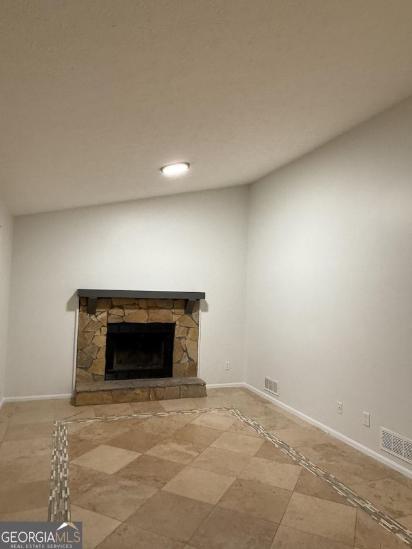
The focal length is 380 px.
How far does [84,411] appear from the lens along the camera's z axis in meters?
3.87

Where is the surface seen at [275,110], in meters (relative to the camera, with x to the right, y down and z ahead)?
(0.48, -1.14, 2.66)

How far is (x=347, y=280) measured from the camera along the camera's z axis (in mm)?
3328

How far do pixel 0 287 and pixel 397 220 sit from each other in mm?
3587

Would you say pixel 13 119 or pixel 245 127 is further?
pixel 245 127

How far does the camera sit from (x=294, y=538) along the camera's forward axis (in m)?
1.91

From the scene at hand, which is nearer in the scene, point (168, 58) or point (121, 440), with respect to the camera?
point (168, 58)

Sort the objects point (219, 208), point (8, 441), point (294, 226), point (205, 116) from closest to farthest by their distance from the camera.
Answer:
point (205, 116) < point (8, 441) < point (294, 226) < point (219, 208)

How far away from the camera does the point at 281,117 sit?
283 centimetres

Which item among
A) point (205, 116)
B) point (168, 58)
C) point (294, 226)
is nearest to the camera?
point (168, 58)

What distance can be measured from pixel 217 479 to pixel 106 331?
2.52 metres

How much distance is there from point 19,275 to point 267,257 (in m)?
2.87

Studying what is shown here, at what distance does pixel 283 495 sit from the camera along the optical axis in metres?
2.33

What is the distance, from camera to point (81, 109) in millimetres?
1976

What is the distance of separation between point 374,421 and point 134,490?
1872 millimetres

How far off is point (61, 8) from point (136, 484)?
2.49m

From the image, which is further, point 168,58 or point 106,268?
point 106,268

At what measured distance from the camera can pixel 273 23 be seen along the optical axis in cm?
163

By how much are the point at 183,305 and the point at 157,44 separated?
12.0ft

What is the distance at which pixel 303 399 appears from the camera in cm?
384

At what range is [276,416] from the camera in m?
3.87

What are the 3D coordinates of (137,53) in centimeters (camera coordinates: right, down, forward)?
(-29, -92, 160)

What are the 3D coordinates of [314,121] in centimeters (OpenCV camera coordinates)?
(87, -122, 305)
